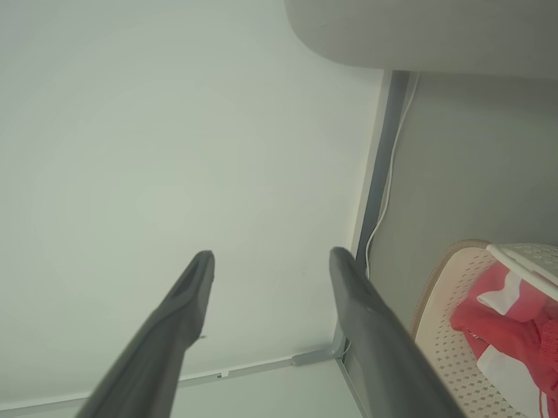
depth order the spot at pixel (365, 309) vs the spot at pixel (15, 371) - farther:
spot at pixel (15, 371)
the spot at pixel (6, 153) distance from lens (cm):
53.4
the spot at pixel (74, 394) range from camera (cm):
83.7
range delta the spot at pixel (300, 122) minus the spot at pixel (365, 329) (cm):
61.0
straight-line distance the spot at pixel (15, 371) to the spot at pixel (300, 122) (cm):
106.3
